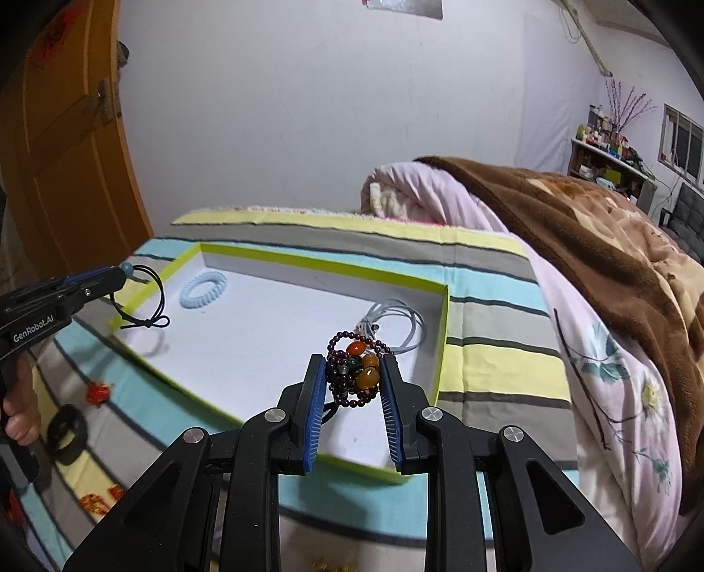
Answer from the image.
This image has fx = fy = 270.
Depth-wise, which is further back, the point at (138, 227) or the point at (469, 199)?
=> point at (138, 227)
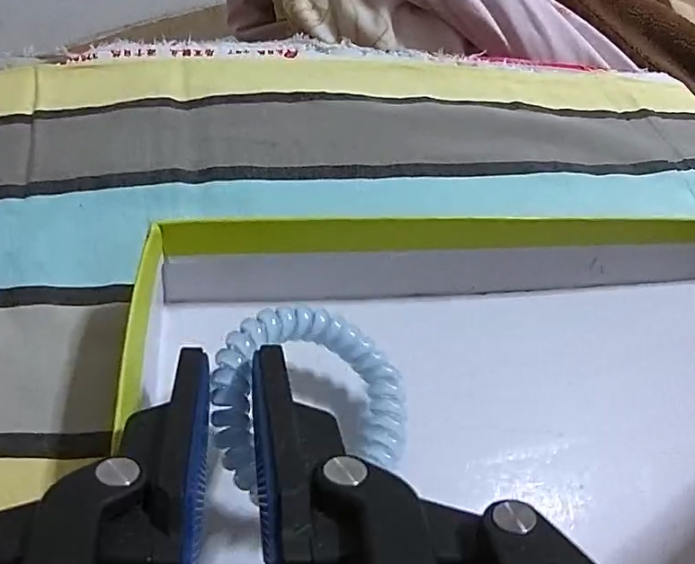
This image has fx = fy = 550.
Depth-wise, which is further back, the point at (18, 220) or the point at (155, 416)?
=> point at (18, 220)
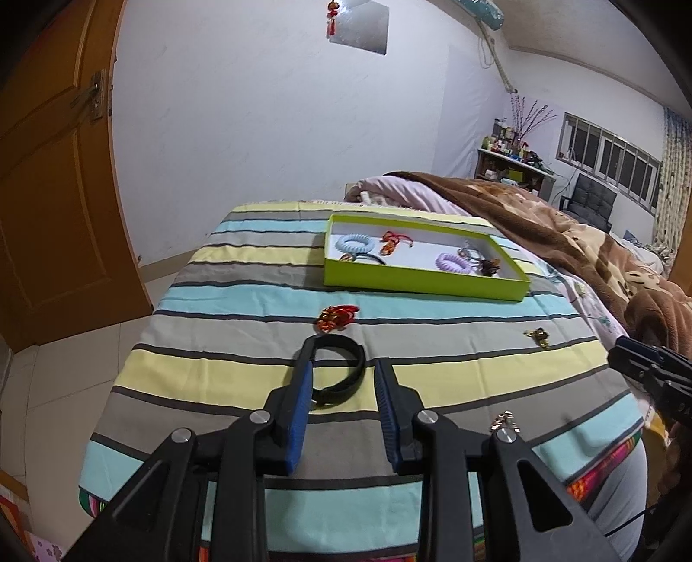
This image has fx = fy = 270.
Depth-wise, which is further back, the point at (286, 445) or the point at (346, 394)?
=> point at (346, 394)
